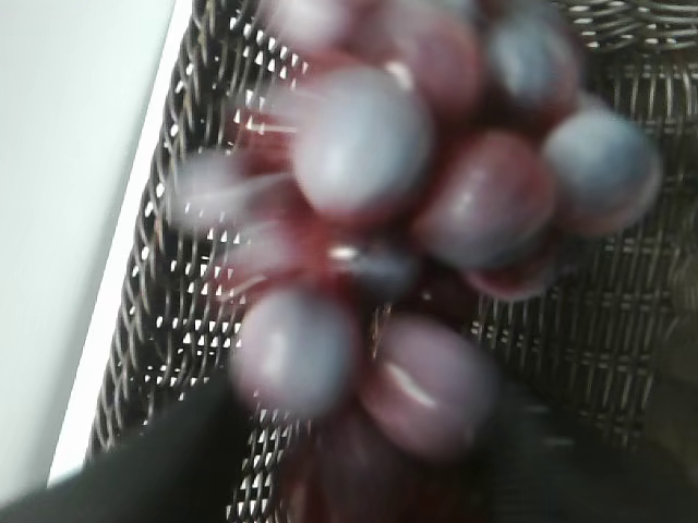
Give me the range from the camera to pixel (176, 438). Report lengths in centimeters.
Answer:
8.2
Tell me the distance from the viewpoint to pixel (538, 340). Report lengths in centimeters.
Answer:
20.4
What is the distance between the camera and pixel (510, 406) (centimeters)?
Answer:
9.2
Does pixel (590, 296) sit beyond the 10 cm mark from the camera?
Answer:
Yes
